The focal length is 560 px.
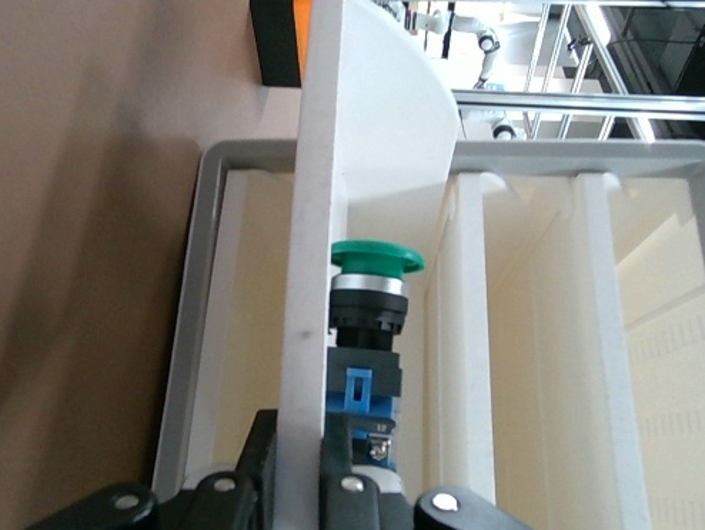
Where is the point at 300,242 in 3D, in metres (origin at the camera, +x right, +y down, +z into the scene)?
(-0.016, -0.007, 0.168)

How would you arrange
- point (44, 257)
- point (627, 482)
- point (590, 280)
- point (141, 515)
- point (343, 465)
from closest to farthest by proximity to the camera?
point (141, 515) → point (343, 465) → point (44, 257) → point (627, 482) → point (590, 280)

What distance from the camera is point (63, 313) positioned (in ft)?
0.61

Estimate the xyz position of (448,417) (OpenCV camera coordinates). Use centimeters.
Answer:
(4.9, 7.9, 28.8)

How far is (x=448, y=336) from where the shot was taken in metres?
0.30

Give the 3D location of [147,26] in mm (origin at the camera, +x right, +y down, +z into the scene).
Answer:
(-90, -104, 236)

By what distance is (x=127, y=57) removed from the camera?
0.22 meters

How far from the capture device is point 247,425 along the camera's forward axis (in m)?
0.29

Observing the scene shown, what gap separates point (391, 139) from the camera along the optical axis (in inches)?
10.76

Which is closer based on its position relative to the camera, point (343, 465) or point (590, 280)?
point (343, 465)

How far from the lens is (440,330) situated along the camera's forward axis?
31.4 centimetres

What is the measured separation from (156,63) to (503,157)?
0.614ft

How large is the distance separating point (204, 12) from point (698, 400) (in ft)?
1.17

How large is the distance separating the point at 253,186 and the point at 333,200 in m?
0.16

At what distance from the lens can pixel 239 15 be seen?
368 millimetres

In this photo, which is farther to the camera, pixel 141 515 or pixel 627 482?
pixel 627 482

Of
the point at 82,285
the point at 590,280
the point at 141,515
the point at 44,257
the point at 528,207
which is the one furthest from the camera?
the point at 528,207

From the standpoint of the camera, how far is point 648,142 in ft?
1.01

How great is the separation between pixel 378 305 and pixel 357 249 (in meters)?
0.02

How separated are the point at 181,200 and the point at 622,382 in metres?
0.24

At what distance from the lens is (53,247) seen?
0.18m

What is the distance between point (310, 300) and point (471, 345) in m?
0.14

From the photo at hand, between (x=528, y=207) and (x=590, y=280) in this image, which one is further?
(x=528, y=207)
